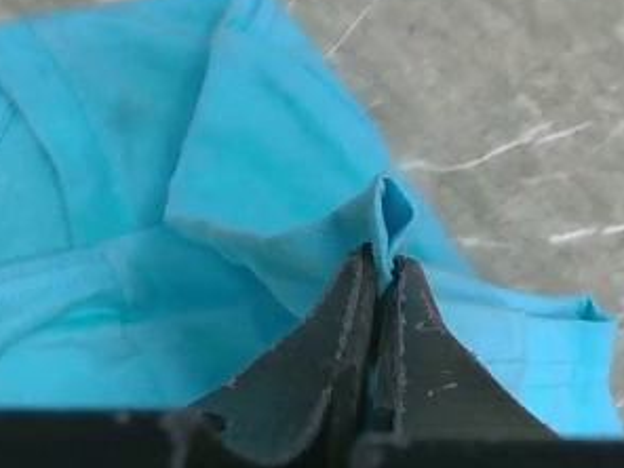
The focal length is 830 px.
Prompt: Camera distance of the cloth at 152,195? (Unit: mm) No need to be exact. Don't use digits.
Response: two hundred seventy-six millimetres

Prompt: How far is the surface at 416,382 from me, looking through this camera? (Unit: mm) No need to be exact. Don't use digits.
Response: eighty-nine millimetres

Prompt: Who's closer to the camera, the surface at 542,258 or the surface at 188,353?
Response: the surface at 188,353

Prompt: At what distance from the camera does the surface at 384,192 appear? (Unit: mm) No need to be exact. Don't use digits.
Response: one hundred fifty-nine millimetres

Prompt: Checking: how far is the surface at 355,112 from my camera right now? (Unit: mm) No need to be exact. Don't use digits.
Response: two hundred ninety-five millimetres

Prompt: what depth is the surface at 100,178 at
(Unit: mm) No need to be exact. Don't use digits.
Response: two hundred seventy-one millimetres

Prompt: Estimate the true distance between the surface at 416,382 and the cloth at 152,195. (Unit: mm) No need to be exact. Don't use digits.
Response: one hundred ninety-nine millimetres

